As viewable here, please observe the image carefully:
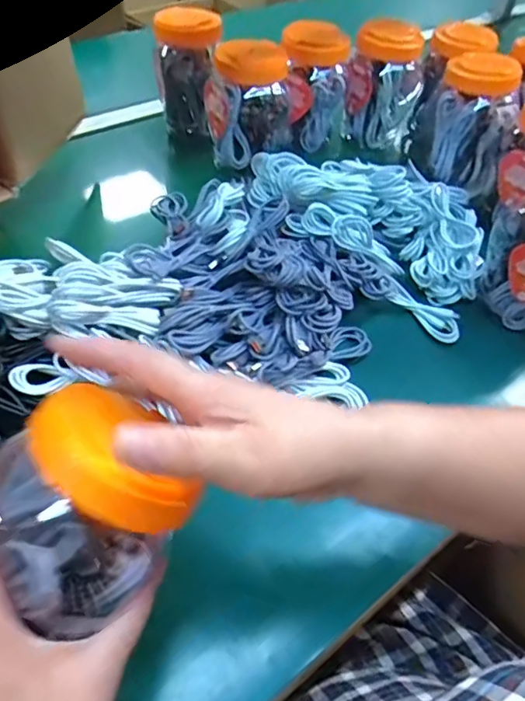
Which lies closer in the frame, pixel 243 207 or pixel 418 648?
pixel 418 648

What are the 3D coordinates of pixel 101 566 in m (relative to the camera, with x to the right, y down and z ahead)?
(-0.079, 0.106, 0.252)

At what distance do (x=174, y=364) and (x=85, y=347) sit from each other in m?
0.048

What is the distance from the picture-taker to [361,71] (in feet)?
2.434

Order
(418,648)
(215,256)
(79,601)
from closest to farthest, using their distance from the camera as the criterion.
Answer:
1. (79,601)
2. (418,648)
3. (215,256)

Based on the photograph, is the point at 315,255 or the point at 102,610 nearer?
the point at 102,610

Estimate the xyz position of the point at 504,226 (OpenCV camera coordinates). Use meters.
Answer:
(0.257, -0.132, 0.545)

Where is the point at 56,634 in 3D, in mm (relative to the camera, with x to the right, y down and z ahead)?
(-93, 128, 232)

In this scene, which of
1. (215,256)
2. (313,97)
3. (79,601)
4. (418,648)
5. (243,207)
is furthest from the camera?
(313,97)

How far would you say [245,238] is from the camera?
55.4cm

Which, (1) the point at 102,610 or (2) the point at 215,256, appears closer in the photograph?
(1) the point at 102,610

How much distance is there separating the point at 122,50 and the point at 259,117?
0.770 metres

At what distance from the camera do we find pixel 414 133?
0.877m

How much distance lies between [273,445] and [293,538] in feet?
0.929

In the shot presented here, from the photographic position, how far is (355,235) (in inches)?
23.19

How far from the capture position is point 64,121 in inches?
27.62

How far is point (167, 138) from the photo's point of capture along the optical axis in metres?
0.829

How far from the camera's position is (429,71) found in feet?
2.598

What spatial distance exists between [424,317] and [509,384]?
12.5cm

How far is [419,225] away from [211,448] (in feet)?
1.727

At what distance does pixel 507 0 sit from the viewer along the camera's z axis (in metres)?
1.311

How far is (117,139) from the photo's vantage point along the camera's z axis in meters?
0.807

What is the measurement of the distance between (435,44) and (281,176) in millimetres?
363
